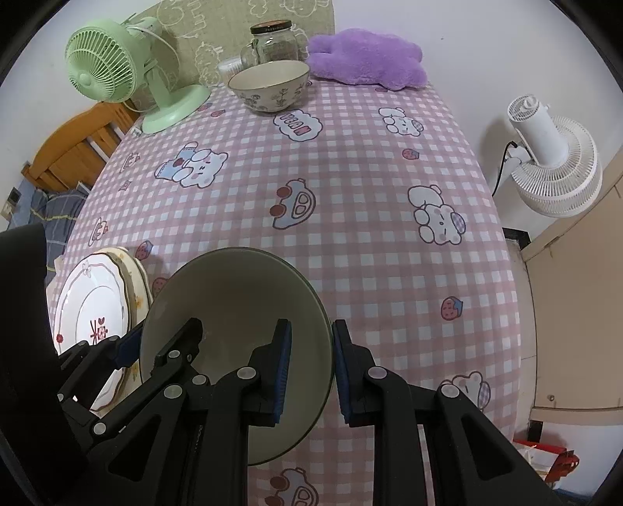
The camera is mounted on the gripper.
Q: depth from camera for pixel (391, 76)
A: 31 cm or so.
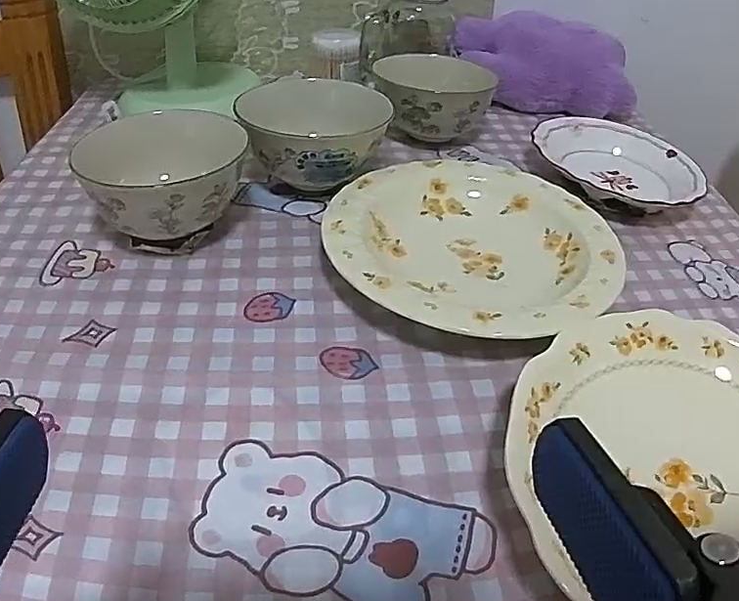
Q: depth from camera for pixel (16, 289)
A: 36 cm or so.
